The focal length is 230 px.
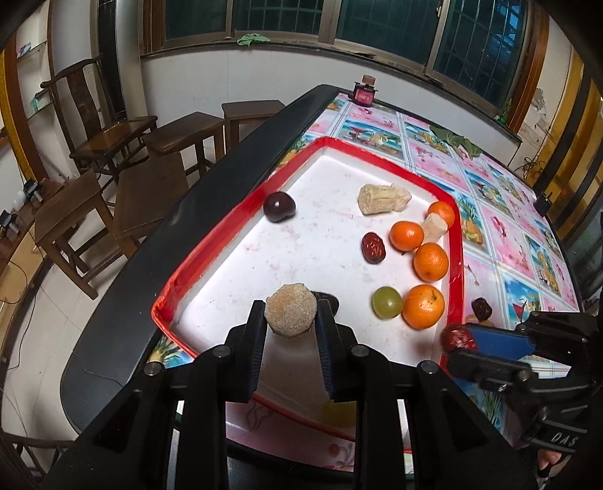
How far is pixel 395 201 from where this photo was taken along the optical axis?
23.2 cm

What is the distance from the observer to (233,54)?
104.7cm

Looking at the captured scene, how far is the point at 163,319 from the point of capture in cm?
13.3

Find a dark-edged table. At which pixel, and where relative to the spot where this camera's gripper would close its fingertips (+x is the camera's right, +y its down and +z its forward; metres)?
[150,264], offset (-0.121, -0.020, 0.045)

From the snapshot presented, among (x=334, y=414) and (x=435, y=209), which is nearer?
(x=334, y=414)

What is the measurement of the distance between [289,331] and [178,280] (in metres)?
0.088

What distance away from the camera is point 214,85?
4.054 feet

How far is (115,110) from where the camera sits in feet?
3.316

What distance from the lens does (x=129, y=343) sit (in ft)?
0.427

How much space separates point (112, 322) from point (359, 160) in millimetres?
333

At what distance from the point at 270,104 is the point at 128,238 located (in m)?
1.106

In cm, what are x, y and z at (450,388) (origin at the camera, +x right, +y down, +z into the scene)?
(5.1, 4.5, 5.0)

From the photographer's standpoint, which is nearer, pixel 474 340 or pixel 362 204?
pixel 474 340

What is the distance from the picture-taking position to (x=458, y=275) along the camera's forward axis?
0.585 feet

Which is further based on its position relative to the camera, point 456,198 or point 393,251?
point 456,198

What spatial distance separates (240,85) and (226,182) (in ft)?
4.546

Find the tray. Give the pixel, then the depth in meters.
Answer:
(241,210), 0.191 meters

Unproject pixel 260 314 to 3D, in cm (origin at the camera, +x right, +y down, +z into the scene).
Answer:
(-1.4, 3.2, 10.5)

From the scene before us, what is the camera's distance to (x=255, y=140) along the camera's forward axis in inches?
12.59

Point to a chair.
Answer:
[94, 124]
